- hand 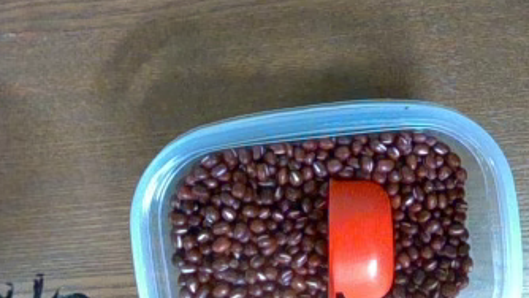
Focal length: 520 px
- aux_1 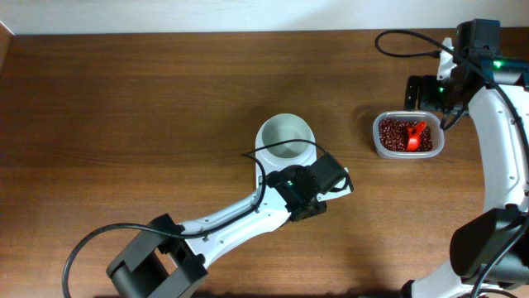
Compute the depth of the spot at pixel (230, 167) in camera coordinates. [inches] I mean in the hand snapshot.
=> 9 in.
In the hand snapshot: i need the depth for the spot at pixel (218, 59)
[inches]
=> 11 in.
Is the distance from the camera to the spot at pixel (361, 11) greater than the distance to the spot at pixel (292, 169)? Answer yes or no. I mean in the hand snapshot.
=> Yes.
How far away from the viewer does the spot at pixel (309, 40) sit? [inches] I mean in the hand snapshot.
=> 11 in.
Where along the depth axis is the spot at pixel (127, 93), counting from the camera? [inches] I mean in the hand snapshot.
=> 12 in.
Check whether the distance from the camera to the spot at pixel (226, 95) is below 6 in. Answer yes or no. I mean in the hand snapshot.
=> No.
